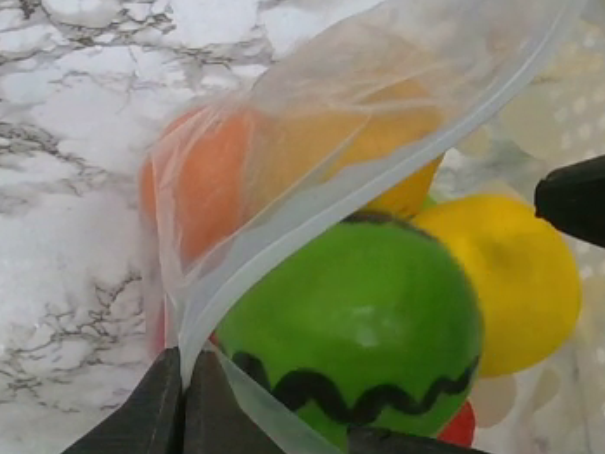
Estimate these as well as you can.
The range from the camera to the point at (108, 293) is 320 mm.
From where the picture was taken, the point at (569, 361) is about 398 mm away.
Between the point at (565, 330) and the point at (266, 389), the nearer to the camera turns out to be the point at (266, 389).
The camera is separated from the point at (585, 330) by 388 mm.
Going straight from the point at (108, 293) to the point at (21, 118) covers 96 mm.
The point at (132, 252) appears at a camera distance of 329 mm.
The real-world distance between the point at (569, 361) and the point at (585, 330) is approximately 22 mm.
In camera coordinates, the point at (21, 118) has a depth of 324 mm.
